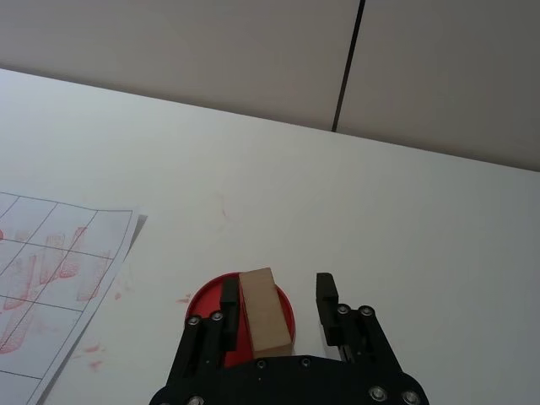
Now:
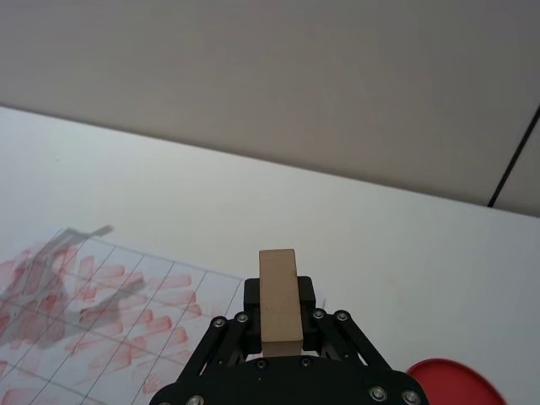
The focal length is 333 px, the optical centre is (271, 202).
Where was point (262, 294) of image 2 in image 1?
moved
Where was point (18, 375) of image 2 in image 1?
out of view
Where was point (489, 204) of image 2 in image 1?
[333, 129]
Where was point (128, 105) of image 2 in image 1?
out of view
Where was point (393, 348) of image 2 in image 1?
[218, 253]
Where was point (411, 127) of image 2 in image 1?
[256, 49]
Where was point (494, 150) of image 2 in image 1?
[331, 71]
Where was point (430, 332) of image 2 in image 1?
[256, 237]
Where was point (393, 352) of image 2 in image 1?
[217, 257]
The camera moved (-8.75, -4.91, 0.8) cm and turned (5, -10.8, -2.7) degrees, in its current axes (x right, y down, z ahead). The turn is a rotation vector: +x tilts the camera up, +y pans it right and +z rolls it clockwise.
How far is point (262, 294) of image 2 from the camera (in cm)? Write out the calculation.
Match in image 1: it moved, so can't triangulate
Estimated depth: about 14.7 cm
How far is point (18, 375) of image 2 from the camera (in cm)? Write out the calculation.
Match in image 1: out of view, so can't triangulate
Estimated depth: about 25.3 cm
